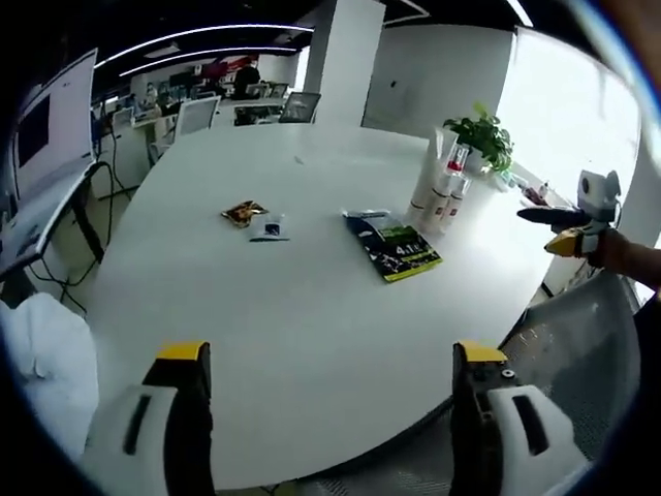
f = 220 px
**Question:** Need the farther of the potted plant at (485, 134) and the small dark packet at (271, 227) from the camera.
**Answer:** the potted plant

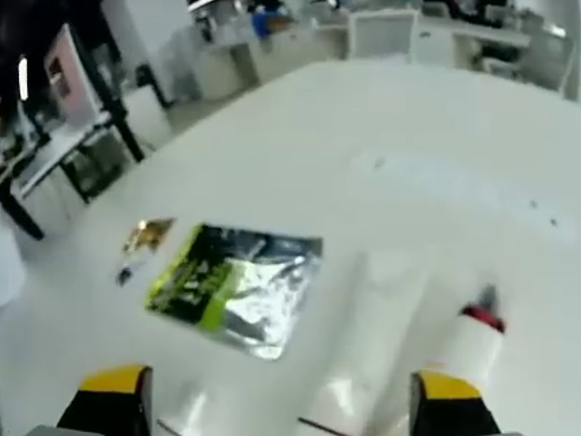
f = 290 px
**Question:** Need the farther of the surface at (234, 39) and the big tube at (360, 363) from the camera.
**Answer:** the surface at (234, 39)

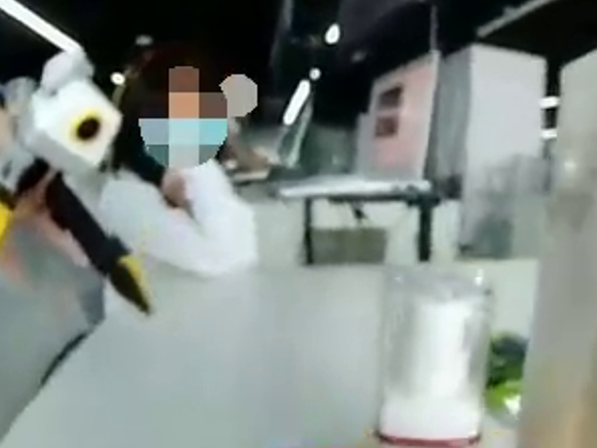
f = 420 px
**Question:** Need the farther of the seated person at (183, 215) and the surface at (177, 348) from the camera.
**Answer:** the seated person at (183, 215)

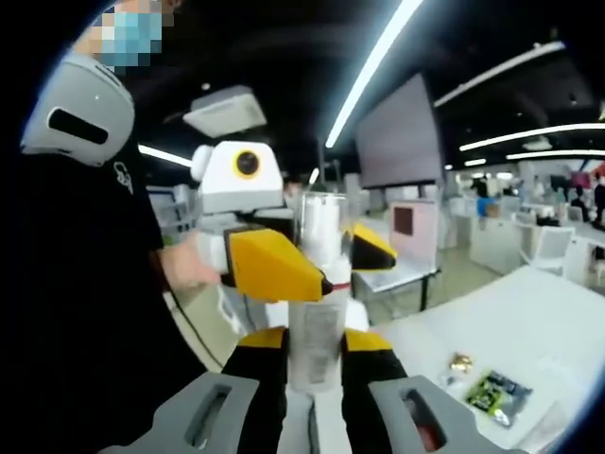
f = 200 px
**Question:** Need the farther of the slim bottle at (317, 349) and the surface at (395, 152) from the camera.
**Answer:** the surface at (395, 152)

